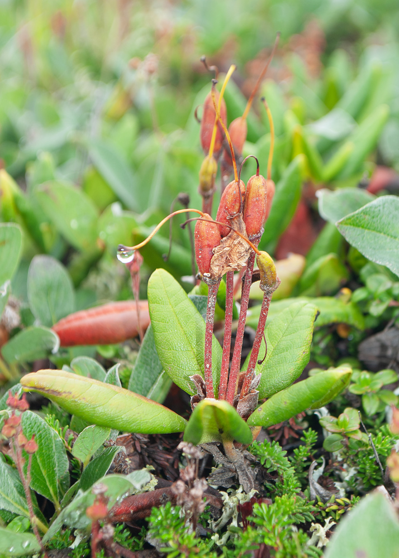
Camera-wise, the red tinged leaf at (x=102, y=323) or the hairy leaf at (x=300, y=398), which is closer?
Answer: hairy leaf
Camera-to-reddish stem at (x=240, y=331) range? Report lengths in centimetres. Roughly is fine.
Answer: 13
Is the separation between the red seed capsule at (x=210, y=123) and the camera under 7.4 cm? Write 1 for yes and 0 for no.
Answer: 0
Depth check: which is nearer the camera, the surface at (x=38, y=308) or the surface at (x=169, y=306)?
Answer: surface at (x=169, y=306)
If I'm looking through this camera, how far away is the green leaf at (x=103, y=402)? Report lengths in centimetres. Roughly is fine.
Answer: 12
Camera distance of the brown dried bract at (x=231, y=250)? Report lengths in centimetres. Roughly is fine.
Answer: 12
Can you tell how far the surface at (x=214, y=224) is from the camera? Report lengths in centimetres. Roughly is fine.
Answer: 12
